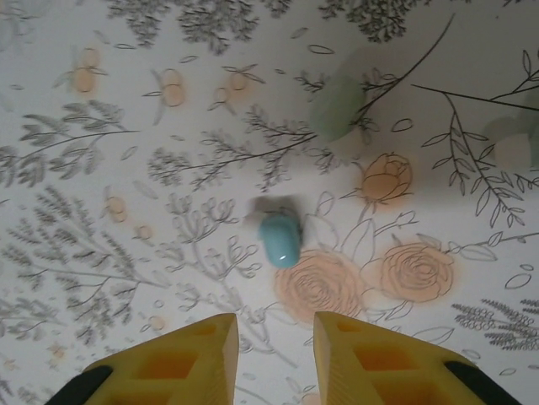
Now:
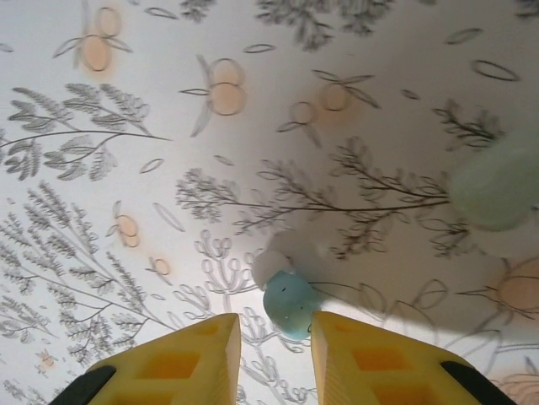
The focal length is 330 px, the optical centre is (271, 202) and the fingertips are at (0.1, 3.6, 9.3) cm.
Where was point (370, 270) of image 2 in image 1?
[284, 195]
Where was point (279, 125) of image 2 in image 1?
[208, 106]
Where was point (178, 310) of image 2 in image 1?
[161, 267]
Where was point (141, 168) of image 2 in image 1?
[121, 156]
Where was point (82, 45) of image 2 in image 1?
[73, 76]
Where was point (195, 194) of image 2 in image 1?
[162, 167]
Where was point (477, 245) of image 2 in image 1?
[341, 159]
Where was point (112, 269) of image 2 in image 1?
[107, 245]
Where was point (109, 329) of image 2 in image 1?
[109, 302]
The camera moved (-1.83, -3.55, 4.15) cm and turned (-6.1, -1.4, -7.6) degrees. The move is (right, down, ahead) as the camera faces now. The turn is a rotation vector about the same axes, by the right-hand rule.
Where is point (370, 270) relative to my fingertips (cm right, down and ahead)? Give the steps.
In image 1: (284, 195)
Lens distortion: small
Without the rotation = (284, 195) rotated by (6.1, 1.4, 7.6) degrees = (295, 162)
Parallax in y = 162 - 270 = -108 px
Pixels from centre = 162 - 202 = -40 px
Depth = (focal length × move down - pixels from centre × move ahead) / parallax = (330 × (-3.55) - (-40) × 4.15) / (-108) = (-1171.5 - (-166)) / (-108) = -1005.5 / (-108) = 9.3 cm
Right of the camera = (x - centre x) × depth / focal length = (370 - 271) × 9.3 / 330 = 2.8 cm
Down from the camera = (y - centre y) × depth / focal length = (270 - 202) × 9.3 / 330 = 1.9 cm
Offset = (right, down, depth) - fingertips = (2.8, 1.9, 9.3) - (0.1, 3.6, 9.3) = (2.7, -1.7, 0.0) cm
Would the fingertips close on that exact spot? maybe
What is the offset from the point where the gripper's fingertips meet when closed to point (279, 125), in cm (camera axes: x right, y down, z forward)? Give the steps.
In image 1: (208, 106)
Lens distortion: small
Without the rotation = (208, 106) rotated by (6.1, 1.4, 7.6) degrees = (230, 60)
Parallax in y = 60 - 125 = -65 px
Pixels from centre = 60 - 202 = -142 px
Depth = (focal length × move down - pixels from centre × move ahead) / parallax = (330 × (-3.55) - (-142) × 4.15) / (-65) = (-1171.5 - (-589.3)) / (-65) = -582.2 / (-65) = 9.0 cm
Right of the camera = (x - centre x) × depth / focal length = (279 - 271) × 9.0 / 330 = 0.2 cm
Down from the camera = (y - centre y) × depth / focal length = (125 - 202) × 9.0 / 330 = -2.1 cm
Offset = (right, down, depth) - fingertips = (0.2, -2.1, 9.0) - (0.1, 3.6, 9.3) = (0.1, -5.7, -0.3) cm
Would the fingertips close on that exact spot? no
